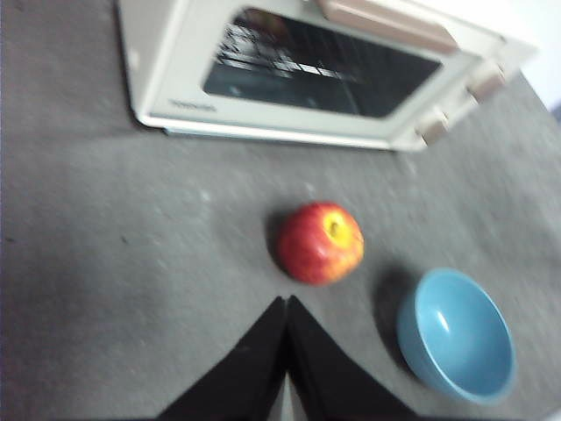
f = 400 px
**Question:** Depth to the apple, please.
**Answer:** I'd say 337 mm.

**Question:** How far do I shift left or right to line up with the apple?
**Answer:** Maybe 27 mm to the right.

